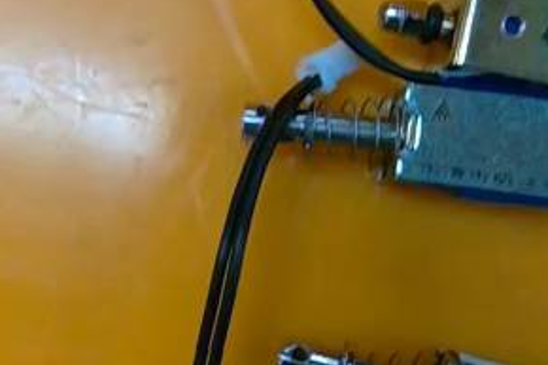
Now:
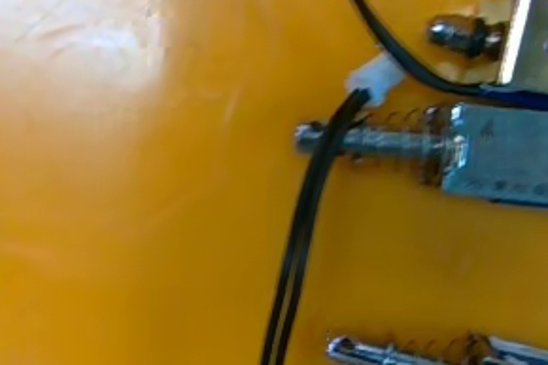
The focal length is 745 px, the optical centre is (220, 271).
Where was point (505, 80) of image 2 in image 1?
[460, 61]
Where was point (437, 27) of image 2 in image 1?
[390, 12]
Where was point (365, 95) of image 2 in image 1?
[316, 81]
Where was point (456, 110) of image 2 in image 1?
[408, 92]
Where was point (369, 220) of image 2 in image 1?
[324, 222]
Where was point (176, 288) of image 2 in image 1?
[117, 291]
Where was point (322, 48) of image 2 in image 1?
[273, 39]
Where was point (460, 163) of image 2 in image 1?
[412, 146]
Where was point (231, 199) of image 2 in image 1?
[177, 196]
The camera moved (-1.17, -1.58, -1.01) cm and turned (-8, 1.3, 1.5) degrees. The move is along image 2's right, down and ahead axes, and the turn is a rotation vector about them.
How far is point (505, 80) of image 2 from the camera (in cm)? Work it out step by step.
In image 1: (460, 61)
Lens distortion: small
With the camera's turn undone = (460, 61) rotated by (8, -1.3, -1.5) degrees = (446, -61)
Shift in y = -61 - 80 = -141 px
Pixels from centre = -61 - 271 = -332 px
Depth = (focal length * move down - pixels from centre * move ahead) / shift = (745 * (-1.58) - (-332) * (-1.01)) / (-141) = (-1177.1 - 335.32) / (-141) = -1512.42 / (-141) = 10.7 cm
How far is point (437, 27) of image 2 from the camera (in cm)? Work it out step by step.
In image 1: (390, 12)
Lens distortion: small
With the camera's turn undone = (390, 12) rotated by (8, -1.3, -1.5) degrees = (374, -114)
Shift in y = -114 - 27 = -141 px
Pixels from centre = -114 - 271 = -385 px
Depth = (focal length * move down - pixels from centre * move ahead) / shift = (745 * (-1.58) - (-385) * (-1.01)) / (-141) = (-1177.1 - 388.85) / (-141) = -1565.95 / (-141) = 11.1 cm
